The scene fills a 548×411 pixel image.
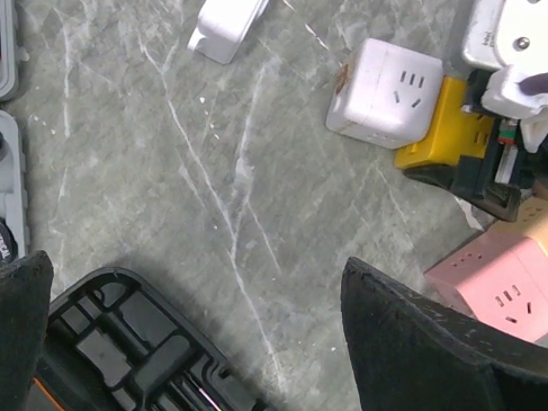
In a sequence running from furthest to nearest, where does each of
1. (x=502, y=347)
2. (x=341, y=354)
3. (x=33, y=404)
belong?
(x=341, y=354)
(x=33, y=404)
(x=502, y=347)

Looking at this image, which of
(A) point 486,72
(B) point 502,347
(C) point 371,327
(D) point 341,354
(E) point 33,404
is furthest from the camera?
(D) point 341,354

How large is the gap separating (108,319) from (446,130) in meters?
0.251

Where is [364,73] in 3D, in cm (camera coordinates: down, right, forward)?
(-8.3, 5.6, 31.6)

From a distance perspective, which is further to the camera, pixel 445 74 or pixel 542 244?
pixel 542 244

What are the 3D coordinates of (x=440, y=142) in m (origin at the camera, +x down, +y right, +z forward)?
(-0.039, 0.102, 0.315)

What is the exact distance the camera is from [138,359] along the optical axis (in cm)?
32.1

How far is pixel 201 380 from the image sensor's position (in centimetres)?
32.2

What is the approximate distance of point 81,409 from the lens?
11.66 inches

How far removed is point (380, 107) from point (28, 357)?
0.841ft

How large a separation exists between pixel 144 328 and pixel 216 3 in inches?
8.32

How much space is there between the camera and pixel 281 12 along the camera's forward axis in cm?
37.8

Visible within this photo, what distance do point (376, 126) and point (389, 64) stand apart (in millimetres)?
39

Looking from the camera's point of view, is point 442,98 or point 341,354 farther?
point 341,354

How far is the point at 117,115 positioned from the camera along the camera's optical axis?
34.7 cm

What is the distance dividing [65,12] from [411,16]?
268 millimetres

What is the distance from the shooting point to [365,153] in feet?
1.260

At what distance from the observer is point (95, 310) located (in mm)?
326

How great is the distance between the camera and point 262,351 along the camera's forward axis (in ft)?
1.175

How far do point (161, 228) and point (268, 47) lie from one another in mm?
159

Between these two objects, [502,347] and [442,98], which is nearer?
[502,347]

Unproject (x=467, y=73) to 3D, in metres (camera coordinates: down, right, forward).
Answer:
(-0.059, 0.085, 0.228)

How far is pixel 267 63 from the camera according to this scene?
0.373m
